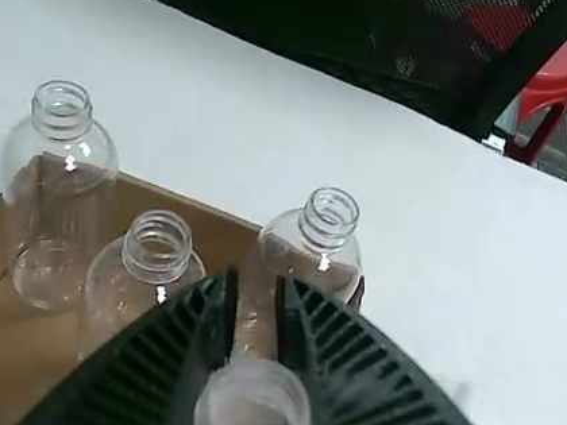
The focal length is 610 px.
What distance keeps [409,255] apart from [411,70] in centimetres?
29.0

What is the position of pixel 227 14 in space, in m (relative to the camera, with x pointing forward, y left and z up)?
(0.636, 0.058, 0.207)

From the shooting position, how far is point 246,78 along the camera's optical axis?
44.2 cm

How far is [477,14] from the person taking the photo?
0.521 metres

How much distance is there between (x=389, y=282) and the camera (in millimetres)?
348

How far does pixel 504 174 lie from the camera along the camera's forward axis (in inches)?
17.59

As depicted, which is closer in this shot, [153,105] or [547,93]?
[153,105]

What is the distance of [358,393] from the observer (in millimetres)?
98

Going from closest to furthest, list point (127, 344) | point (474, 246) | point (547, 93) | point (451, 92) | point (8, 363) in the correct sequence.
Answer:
point (127, 344)
point (8, 363)
point (474, 246)
point (451, 92)
point (547, 93)

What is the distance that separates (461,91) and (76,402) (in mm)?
569

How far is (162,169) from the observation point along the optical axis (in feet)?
1.180

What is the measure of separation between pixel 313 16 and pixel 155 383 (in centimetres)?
54.0

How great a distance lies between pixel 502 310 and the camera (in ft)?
1.170

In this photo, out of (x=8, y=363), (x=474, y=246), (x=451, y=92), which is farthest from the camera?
(x=451, y=92)

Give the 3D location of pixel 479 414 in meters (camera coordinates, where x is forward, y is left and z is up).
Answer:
(0.304, -0.098, -0.101)

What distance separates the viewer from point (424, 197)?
0.406 metres

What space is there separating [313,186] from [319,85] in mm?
110

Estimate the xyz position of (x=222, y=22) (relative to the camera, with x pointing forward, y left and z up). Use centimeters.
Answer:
(64.7, 6.5, 20.2)

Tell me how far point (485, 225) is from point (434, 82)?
0.244 metres

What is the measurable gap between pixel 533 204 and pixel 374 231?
139 mm

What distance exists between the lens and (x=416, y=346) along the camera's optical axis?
0.323 metres

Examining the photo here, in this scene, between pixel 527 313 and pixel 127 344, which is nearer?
pixel 127 344

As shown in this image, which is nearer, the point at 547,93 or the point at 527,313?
the point at 527,313
